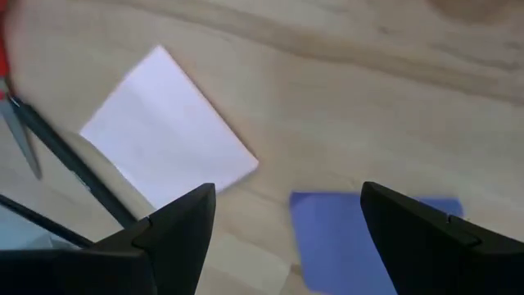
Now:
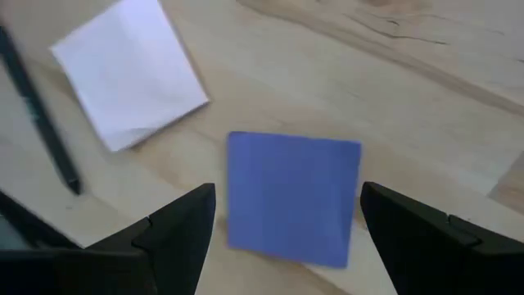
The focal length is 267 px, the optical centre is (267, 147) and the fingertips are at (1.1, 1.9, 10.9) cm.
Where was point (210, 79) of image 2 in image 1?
[255, 139]
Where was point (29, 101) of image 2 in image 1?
[76, 174]
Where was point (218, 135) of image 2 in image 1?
[278, 194]
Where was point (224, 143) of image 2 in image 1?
[287, 204]
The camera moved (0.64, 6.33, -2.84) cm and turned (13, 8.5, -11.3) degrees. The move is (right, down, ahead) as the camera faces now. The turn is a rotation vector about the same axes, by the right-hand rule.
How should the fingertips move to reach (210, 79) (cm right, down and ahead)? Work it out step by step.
Same point in image 1: (255, 139)
Lens distortion: small
Without the rotation = (255, 139) rotated by (-13, -8.5, 11.3) degrees = (210, 194)
Shift in y = 194 − 79 = 115 px
Pixels from centre = 194 − 147 = 47 px
Depth = (focal length × move down − pixels from centre × move ahead) / shift = (267 × 6.33 − 47 × (-2.84)) / 115 = (1690.11 − (-133.48)) / 115 = 1823.59 / 115 = 15.9 cm
Right of the camera = (x − centre x) × depth / focal length = (210 − 267) × 15.9 / 267 = -3.4 cm
Down from the camera = (y − centre y) × depth / focal length = (79 − 147) × 15.9 / 267 = -4.0 cm
Offset = (right, down, depth) − fingertips = (-3.4, -4.0, 15.9) − (1.1, 1.9, 10.9) = (-4.5, -5.9, 5.0) cm
Between the fingers? no
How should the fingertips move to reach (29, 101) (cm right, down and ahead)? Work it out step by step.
Same point in image 1: (76, 174)
Lens distortion: small
Without the rotation = (76, 174) rotated by (-13, -8.5, 11.3) degrees = (-9, 195)
Shift in y = 195 − 101 = 94 px
Pixels from centre = 195 − 147 = 48 px
Depth = (focal length × move down − pixels from centre × move ahead) / shift = (267 × 6.33 − 48 × (-2.84)) / 94 = (1690.11 − (-136.32)) / 94 = 1826.43 / 94 = 19.4 cm
Right of the camera ≈ -17.6 cm
Down from the camera ≈ -3.4 cm
Offset = (right, down, depth) − fingertips = (-17.6, -3.4, 19.4) − (1.1, 1.9, 10.9) = (-18.7, -5.3, 8.5) cm
Between the fingers? no
